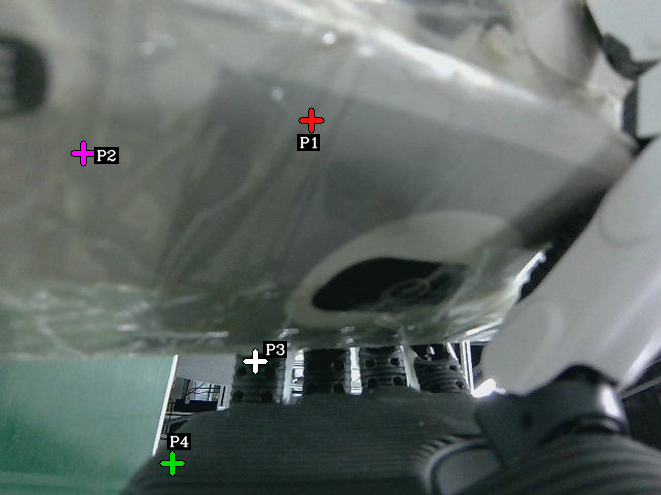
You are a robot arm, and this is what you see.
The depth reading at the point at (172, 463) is 0.13 m.
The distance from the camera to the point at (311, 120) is 0.09 m.
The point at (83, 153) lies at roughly 0.08 m from the camera.
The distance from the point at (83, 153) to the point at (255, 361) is 0.12 m.
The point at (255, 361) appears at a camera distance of 0.18 m.
